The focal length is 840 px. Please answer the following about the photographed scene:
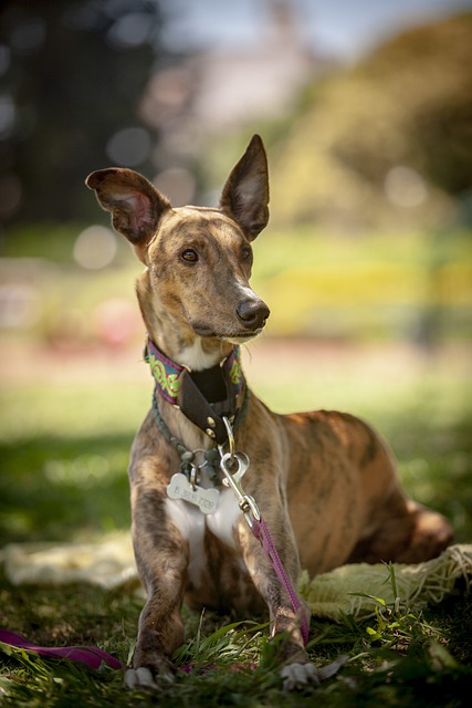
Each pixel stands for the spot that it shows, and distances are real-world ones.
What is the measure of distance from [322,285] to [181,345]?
14.6m

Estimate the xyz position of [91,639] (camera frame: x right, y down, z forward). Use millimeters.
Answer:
(-565, 1115, 3277)

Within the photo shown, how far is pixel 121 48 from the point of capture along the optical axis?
26484 mm

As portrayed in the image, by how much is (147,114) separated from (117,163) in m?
2.06

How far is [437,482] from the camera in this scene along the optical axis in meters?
5.75

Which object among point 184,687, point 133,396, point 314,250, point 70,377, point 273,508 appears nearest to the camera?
point 184,687

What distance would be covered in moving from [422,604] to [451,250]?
15.2m

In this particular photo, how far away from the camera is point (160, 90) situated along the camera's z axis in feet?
92.1

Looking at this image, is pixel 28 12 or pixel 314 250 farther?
pixel 28 12

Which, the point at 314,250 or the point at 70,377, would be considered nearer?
the point at 70,377

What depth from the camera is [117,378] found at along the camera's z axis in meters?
14.2

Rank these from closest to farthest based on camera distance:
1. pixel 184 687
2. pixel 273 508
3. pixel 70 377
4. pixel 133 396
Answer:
1. pixel 184 687
2. pixel 273 508
3. pixel 133 396
4. pixel 70 377

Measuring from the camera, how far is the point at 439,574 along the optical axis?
129 inches

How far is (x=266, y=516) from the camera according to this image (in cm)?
287

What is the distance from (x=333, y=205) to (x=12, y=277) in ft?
28.0

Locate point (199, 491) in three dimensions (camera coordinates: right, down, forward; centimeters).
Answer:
(-12, 47, 287)

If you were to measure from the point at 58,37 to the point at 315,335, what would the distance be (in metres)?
14.8

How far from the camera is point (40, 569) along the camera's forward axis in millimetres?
4148

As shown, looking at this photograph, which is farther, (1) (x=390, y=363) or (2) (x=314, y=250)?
(2) (x=314, y=250)

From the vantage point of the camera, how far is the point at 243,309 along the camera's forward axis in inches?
105

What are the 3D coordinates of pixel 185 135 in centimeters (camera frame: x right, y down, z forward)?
(-172, -740, 2847)

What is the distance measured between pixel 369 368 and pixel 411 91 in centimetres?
1250

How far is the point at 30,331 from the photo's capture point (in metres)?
17.8
